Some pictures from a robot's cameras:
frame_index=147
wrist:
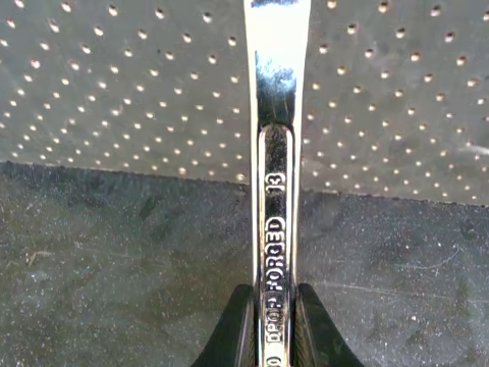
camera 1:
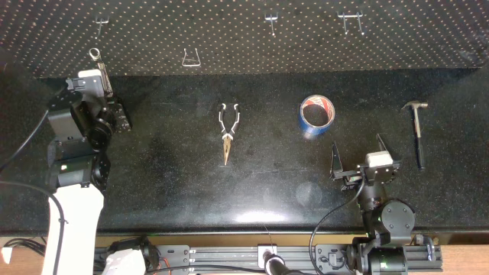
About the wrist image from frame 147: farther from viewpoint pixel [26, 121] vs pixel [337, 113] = Pixel [26, 121]
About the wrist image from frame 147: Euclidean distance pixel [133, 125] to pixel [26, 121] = 9.2 centimeters
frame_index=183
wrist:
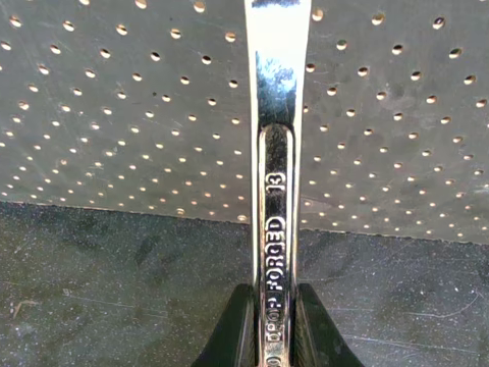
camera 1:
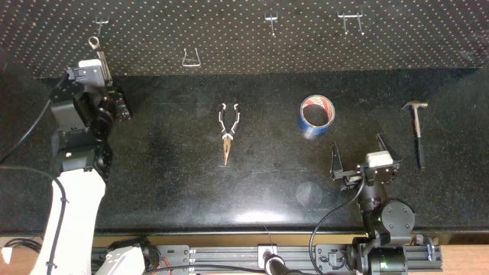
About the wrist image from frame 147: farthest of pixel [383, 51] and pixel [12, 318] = Pixel [12, 318]
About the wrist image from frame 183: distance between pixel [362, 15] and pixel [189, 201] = 19.0 centimeters
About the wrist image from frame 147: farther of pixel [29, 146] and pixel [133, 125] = Pixel [29, 146]
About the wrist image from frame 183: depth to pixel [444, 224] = 25.3 centimeters
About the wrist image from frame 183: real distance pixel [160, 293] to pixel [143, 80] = 16.4 centimeters
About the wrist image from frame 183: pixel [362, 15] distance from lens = 13.8 centimeters
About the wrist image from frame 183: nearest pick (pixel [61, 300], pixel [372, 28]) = Pixel [372, 28]
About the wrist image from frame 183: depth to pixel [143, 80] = 18.4 centimeters
